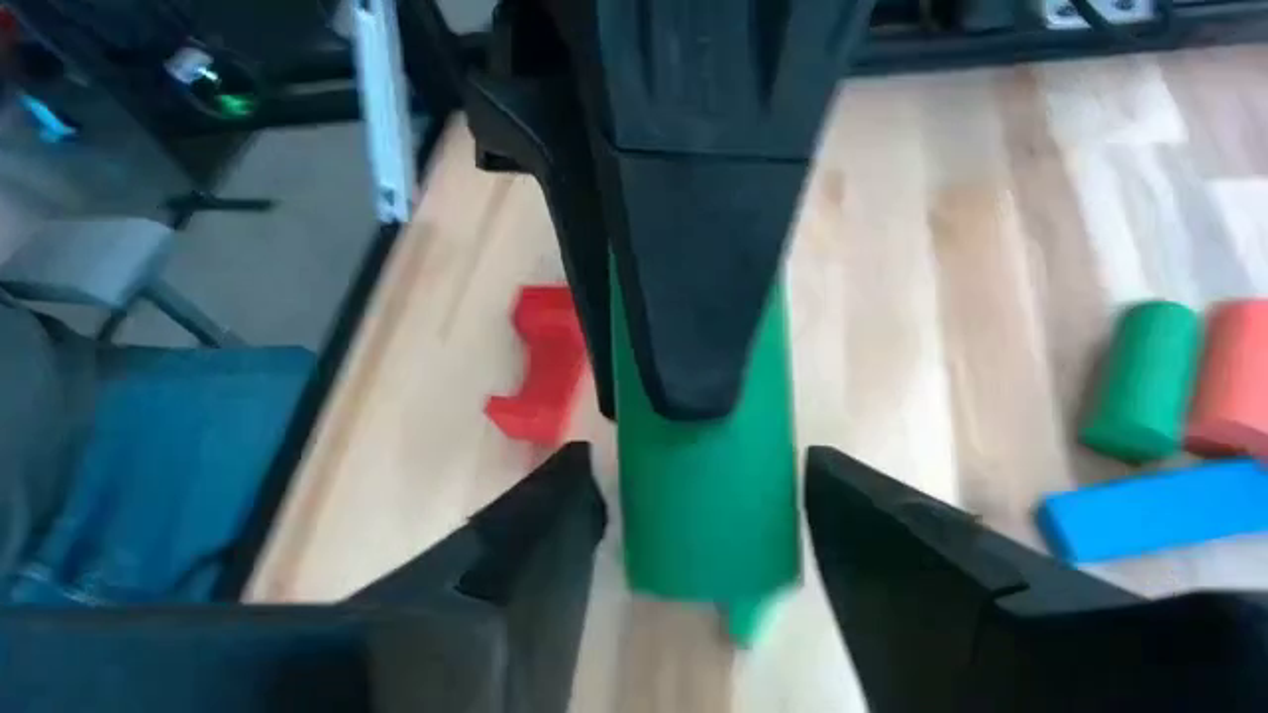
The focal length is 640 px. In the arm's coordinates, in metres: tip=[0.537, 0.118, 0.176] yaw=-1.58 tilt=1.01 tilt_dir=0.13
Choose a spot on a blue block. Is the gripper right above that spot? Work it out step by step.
Blue block: pixel (1173, 508)
Going straight down, the gripper lands at: (710, 466)
Offset right in the picture ≈ 0.152 m
Offset up in the picture ≈ 0.043 m, after correcting for the viewing angle (in raw pixels, the point is below the landing spot)
Picture right, in the arm's axes = (cos(yaw), sin(yaw)) = (cos(-1.58), sin(-1.58)) = (-0.009, -1.000)
Picture up, in the arm's axes = (-sin(yaw), cos(yaw)) = (1.000, -0.009)
Move = offset right × picture right + offset up × picture up = 0.152 × (-0.009, -1.000) + 0.043 × (1.000, -0.009) = (0.042, -0.152) m
Goal = tip + move = (0.537, 0.118) + (0.042, -0.152) = (0.579, -0.034) m
Distance to move = √(0.042² + (-0.152)²) = 0.158 m
Lined up (within 0.02 m)? 0.158 ≥ 0.02, so no
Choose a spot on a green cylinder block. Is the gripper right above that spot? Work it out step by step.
Green cylinder block: pixel (1134, 424)
Going straight down, the gripper lands at: (710, 466)
Offset right in the picture ≈ 0.145 m
Offset up in the picture ≈ 0.071 m
Picture right, in the arm's axes = (cos(yaw), sin(yaw)) = (cos(-1.58), sin(-1.58)) = (-0.009, -1.000)
Picture up, in the arm's axes = (-sin(yaw), cos(yaw)) = (1.000, -0.009)
Move = offset right × picture right + offset up × picture up = 0.145 × (-0.009, -1.000) + 0.071 × (1.000, -0.009) = (0.070, -0.146) m
Goal = tip + move = (0.537, 0.118) + (0.070, -0.146) = (0.607, -0.028) m
Distance to move = √(0.070² + (-0.146)²) = 0.162 m
Lined up (within 0.02 m)? 0.162 ≥ 0.02, so no
